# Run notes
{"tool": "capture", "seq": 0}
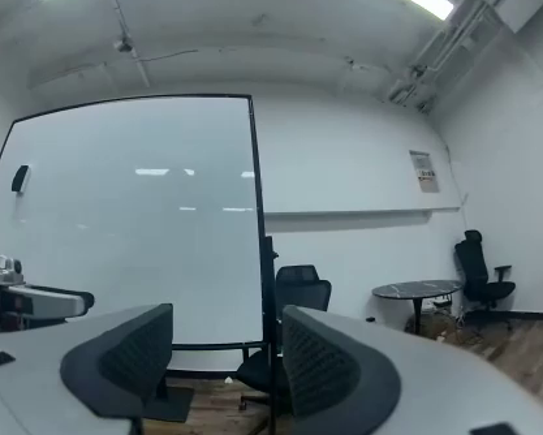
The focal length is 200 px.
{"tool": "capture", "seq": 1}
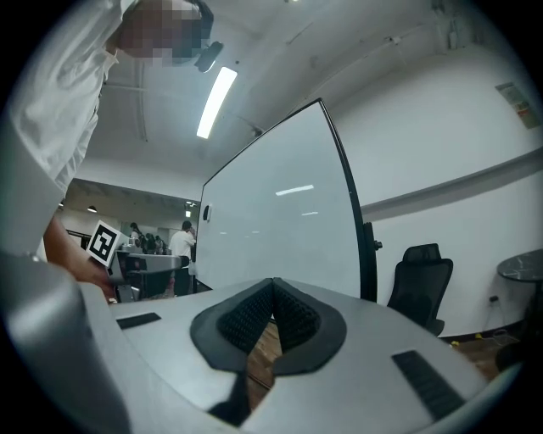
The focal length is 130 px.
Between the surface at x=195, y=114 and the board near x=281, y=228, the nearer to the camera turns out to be the board near x=281, y=228.
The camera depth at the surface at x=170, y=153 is 245.4 cm.
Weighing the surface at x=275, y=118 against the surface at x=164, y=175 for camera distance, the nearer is the surface at x=275, y=118.
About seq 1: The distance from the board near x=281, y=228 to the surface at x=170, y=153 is 358.8 cm.
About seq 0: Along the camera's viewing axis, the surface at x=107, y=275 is 45.2 cm out.
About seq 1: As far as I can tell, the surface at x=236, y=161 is 80.2 cm from the camera.
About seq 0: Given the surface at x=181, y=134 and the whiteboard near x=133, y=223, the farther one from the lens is the surface at x=181, y=134.
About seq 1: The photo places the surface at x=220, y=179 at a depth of 91.5 cm.
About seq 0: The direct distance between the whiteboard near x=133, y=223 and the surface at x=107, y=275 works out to 18.6 cm.
